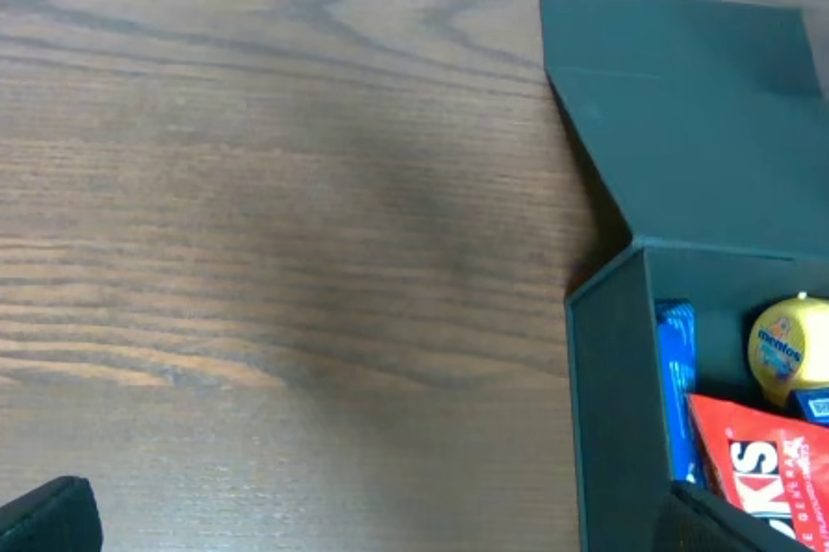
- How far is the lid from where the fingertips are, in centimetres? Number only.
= 33.1
